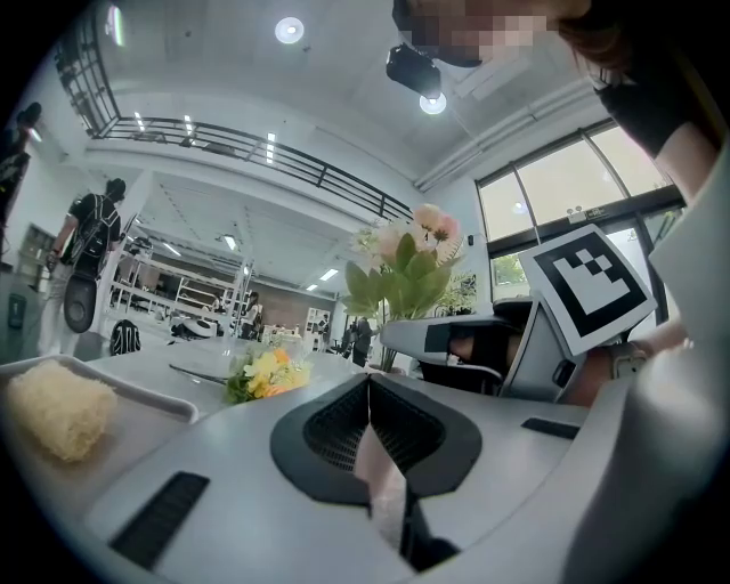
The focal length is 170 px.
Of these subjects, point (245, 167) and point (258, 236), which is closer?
point (245, 167)

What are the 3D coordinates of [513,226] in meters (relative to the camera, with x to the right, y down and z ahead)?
(2.503, -1.107, 2.288)

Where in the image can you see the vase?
[382, 480]

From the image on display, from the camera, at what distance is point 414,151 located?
3474 mm

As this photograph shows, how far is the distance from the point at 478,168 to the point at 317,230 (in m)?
3.56

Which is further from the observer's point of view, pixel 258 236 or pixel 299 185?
pixel 258 236

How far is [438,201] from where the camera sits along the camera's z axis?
360.5 cm

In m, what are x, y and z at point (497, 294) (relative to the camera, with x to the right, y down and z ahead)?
(2.115, 0.053, 2.374)

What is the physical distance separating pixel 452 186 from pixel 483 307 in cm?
289.5

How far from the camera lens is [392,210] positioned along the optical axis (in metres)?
3.22

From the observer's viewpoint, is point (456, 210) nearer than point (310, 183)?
No

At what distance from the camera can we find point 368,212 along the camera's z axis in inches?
102.22

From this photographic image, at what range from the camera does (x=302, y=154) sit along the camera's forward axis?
2.34 m

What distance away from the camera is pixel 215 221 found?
2677 millimetres

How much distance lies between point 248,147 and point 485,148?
14.283 ft

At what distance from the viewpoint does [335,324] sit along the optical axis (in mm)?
6103

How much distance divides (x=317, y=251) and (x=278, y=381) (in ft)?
12.42

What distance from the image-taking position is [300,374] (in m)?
0.26
